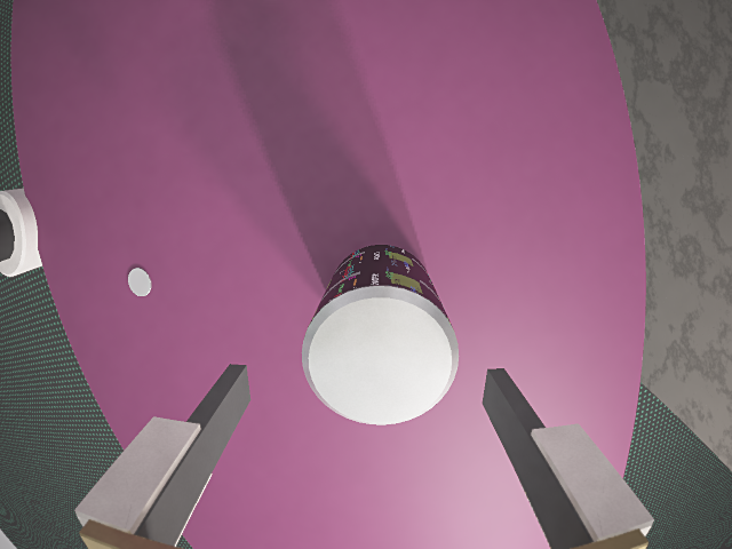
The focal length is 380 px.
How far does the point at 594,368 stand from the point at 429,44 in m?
0.297

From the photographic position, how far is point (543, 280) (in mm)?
267

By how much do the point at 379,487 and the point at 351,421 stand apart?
0.087m

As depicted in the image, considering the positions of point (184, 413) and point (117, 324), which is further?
point (184, 413)

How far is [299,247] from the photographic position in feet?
0.881

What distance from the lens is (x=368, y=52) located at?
0.757ft

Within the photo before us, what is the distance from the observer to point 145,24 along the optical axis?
225 millimetres

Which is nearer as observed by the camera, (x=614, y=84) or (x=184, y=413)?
(x=614, y=84)

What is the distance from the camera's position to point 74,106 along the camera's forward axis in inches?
9.59

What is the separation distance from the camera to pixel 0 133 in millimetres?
966

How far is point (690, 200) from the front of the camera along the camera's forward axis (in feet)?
1.450

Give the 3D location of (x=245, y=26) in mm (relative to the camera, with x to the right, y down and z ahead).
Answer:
(-89, -183, 227)

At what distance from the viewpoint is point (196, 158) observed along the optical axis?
254mm

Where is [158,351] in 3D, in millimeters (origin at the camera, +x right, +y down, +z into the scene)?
(-186, 69, 298)

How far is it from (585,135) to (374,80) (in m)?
0.161

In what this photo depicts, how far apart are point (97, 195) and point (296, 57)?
0.668ft

